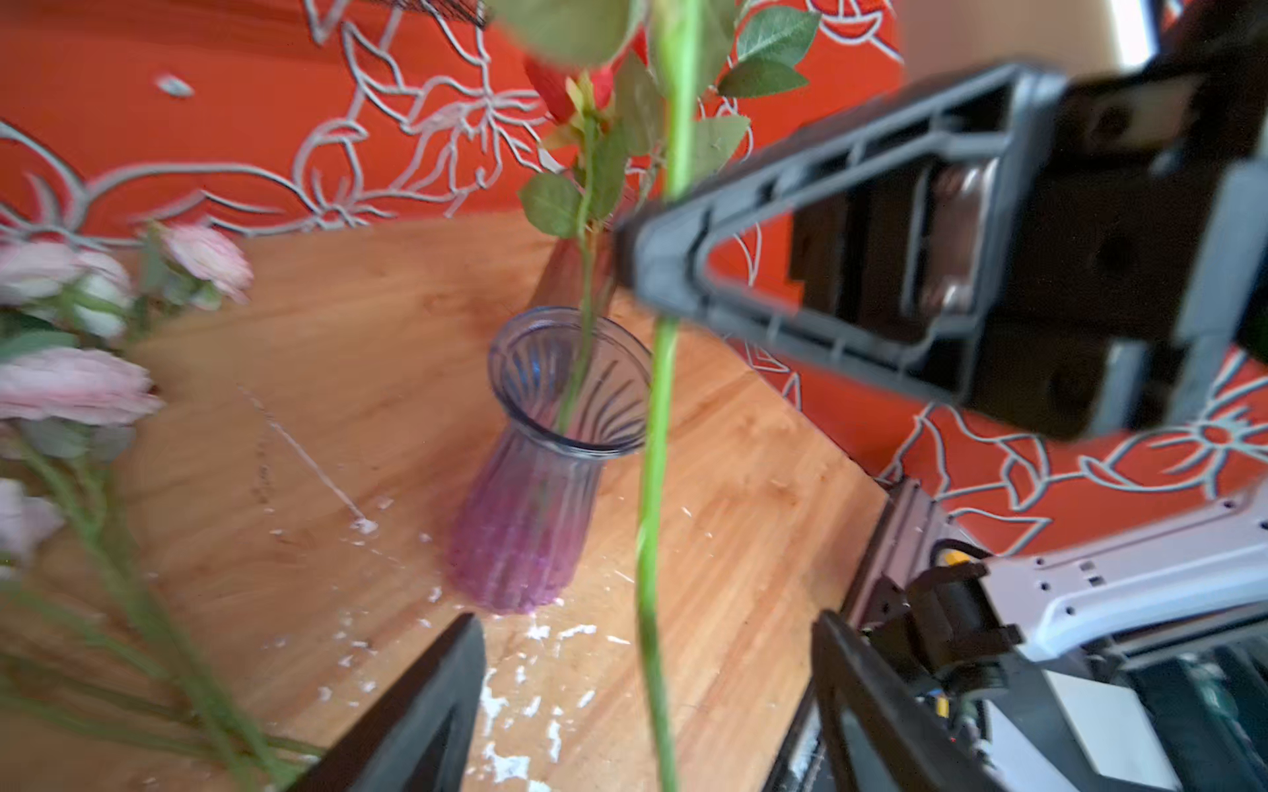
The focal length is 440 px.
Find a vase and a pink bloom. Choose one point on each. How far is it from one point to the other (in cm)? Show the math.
Vase: at (517, 537), depth ≈ 28.9 cm
Pink bloom: at (205, 251), depth ≈ 39.4 cm
Offset across the image ≈ 37.0 cm
Depth offset = 39.4 - 28.9 = 10.5 cm
Straight-line distance = √(offset across the image² + depth offset²) = √(37.0² + 10.5²) = 38.5 cm
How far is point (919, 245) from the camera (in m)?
0.103
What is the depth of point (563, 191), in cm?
27.0
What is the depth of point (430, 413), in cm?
44.4
